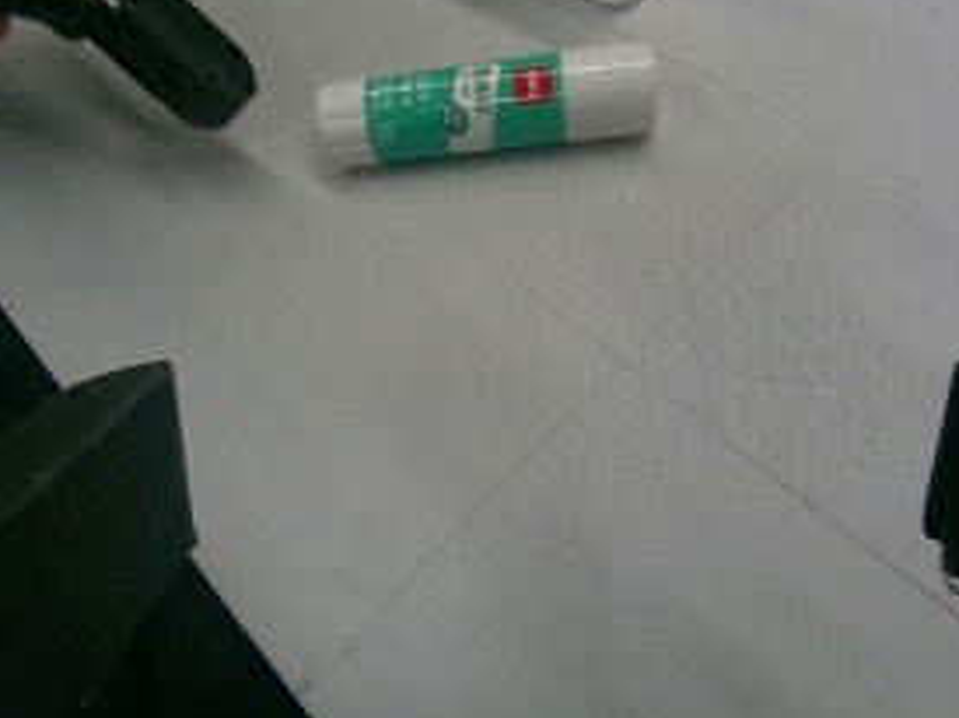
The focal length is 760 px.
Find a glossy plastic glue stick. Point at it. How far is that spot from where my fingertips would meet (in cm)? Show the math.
Where the fingertips would meet: pixel (545, 386), depth ~ 11.2 cm
Glossy plastic glue stick: pixel (575, 92), depth ~ 20.9 cm
Ahead = object depth - fingertip depth = 20.9 - 11.2 = 9.7 cm
Right of the fingertips ~ 1.6 cm
Down from the fingertips ~ -7.5 cm
Straight-line distance = sqrt(ahead**2 + right**2 + down**2) = sqrt(9.7**2 + 1.6**2 + (-7.5)**2) = 12.4 cm
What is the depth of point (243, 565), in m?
0.183
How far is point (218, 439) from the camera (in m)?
0.201
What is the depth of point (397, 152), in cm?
22.3
